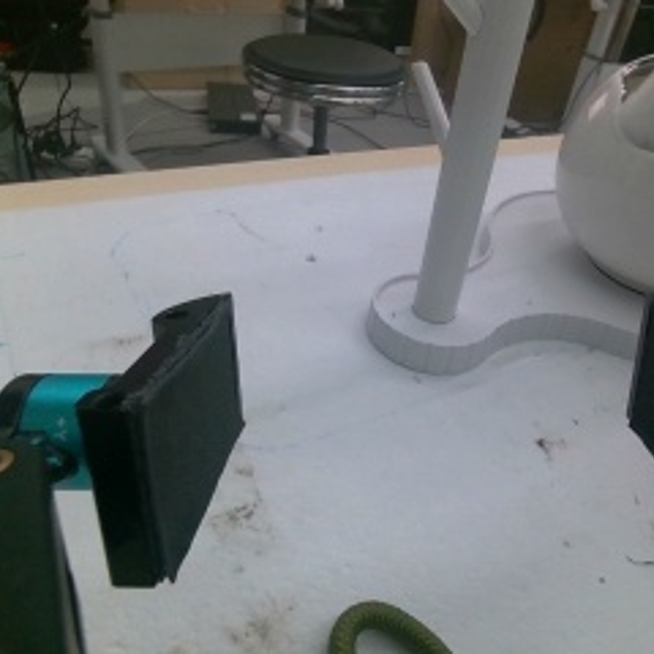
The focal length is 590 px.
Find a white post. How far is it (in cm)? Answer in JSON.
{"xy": [494, 44], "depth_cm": 19.7}
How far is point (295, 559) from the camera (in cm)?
17.7
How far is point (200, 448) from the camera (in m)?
0.084
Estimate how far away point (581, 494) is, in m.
0.215
